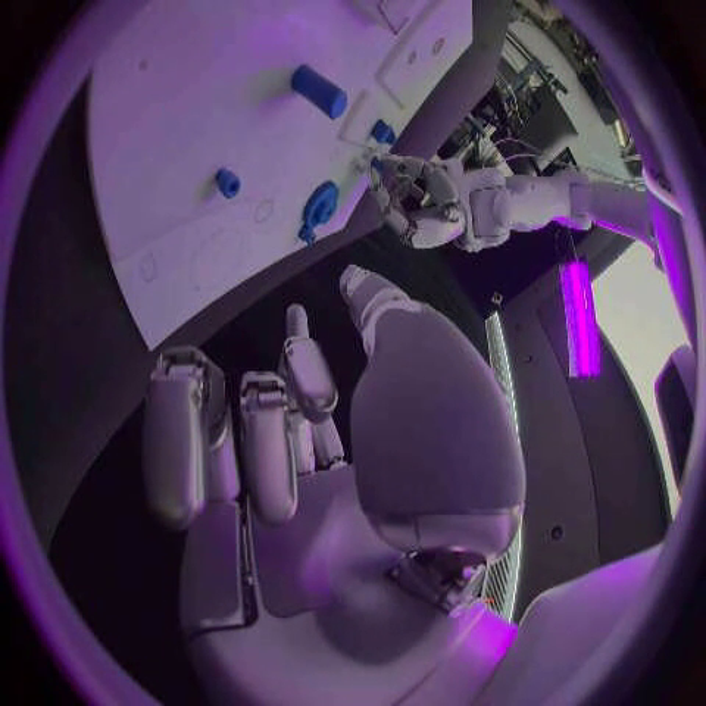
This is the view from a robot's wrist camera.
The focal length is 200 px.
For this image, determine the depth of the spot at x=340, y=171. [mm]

227 mm

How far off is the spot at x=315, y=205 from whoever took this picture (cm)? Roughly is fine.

23 cm

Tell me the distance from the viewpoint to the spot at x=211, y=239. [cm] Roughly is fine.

14 cm

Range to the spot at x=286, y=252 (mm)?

275 mm

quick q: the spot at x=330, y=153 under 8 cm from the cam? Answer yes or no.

No

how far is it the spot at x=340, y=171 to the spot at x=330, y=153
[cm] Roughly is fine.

5 cm

